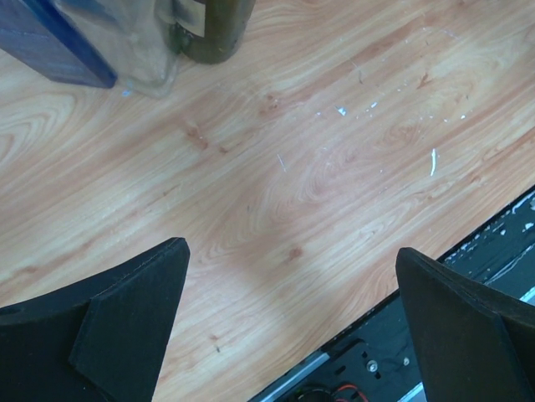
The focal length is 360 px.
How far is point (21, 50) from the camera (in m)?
0.253
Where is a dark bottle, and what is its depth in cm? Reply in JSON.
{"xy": [211, 20], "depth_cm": 26.6}
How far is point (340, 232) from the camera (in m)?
0.433
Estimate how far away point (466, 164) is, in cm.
46.8
